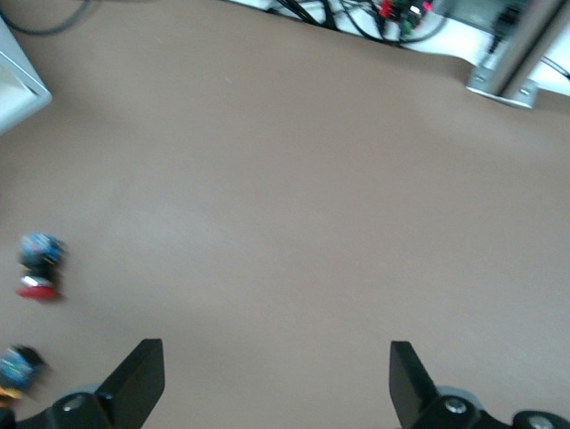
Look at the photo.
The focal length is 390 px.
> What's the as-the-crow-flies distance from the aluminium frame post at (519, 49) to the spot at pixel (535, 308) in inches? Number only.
11.4
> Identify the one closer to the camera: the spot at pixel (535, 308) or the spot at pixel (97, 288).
spot at pixel (535, 308)
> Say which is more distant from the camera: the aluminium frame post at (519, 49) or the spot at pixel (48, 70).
spot at pixel (48, 70)
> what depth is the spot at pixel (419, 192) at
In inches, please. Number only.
18.6
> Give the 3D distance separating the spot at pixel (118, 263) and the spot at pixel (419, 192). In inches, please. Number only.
15.4
